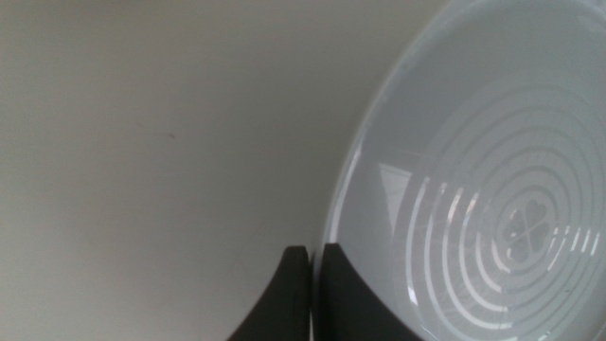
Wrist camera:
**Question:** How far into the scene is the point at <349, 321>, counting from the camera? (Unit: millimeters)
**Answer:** 79

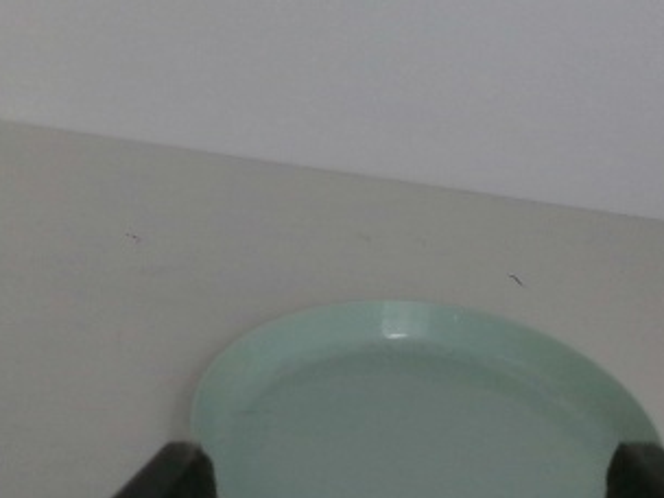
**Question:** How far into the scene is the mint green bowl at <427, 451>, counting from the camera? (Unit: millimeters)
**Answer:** 406

